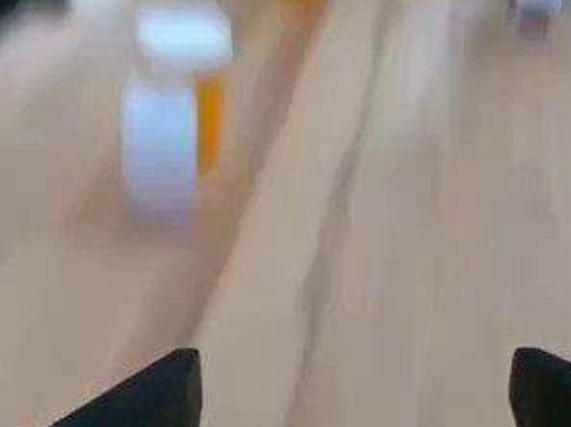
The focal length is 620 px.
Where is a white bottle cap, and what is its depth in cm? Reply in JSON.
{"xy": [183, 24], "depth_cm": 28.5}
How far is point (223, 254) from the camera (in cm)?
28.4
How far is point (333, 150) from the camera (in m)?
0.348
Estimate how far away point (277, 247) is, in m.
0.292
